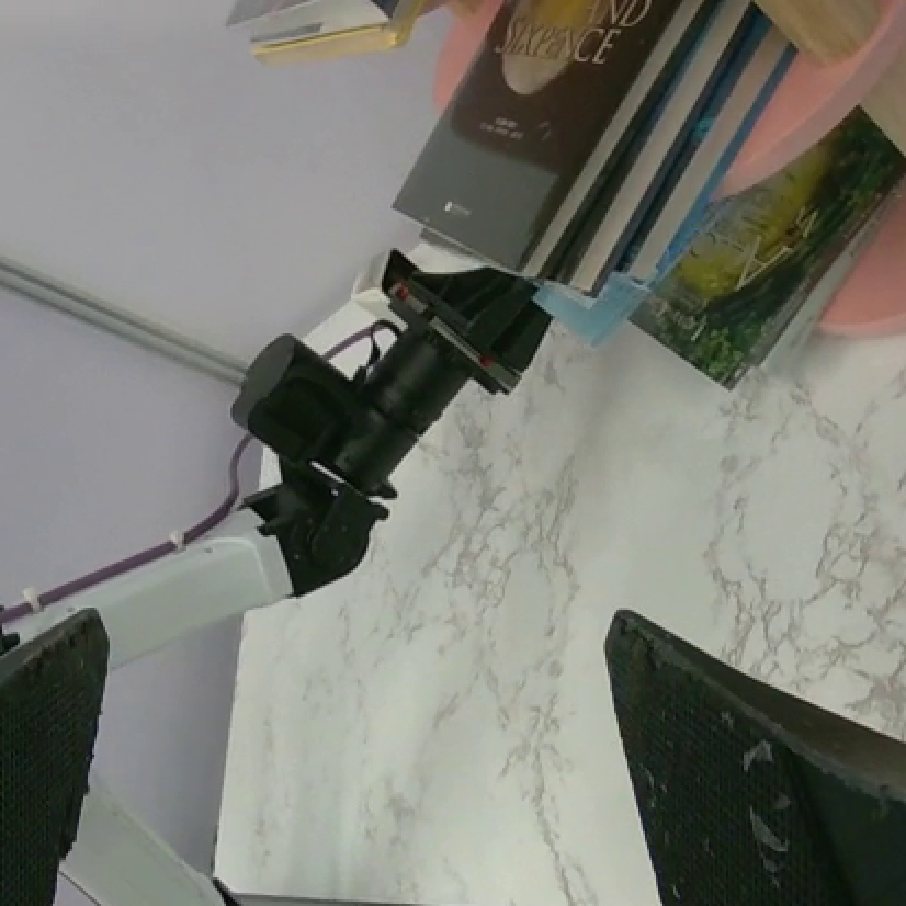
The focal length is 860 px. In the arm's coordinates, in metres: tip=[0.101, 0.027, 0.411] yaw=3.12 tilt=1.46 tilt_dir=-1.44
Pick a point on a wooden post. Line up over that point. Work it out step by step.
Wooden post: at (828, 20)
Spot straight below the gripper: right of the image
Offset right in the image ≈ 0.065 m, after correcting for the viewing angle (in raw pixels, the point is left of the landing spot)
Offset up in the image ≈ 0.282 m
Image right, in the arm's axes = (cos(yaw), sin(yaw)) = (cos(3.12), sin(3.12)) = (-1.000, 0.022)
Image up, in the arm's axes = (-sin(yaw), cos(yaw)) = (-0.022, -1.000)
Move = offset right · image right + offset up · image up = 0.065 · (-1.000, 0.022) + 0.282 · (-0.022, -1.000) = (-0.071, -0.281) m
Goal = tip + move = (0.101, 0.027) + (-0.071, -0.281) = (0.030, -0.254) m
Distance to move = √((-0.071)² + (-0.281)²) = 0.290 m
Lined up already (within 0.02 m)? 0.290 ≥ 0.02, so no
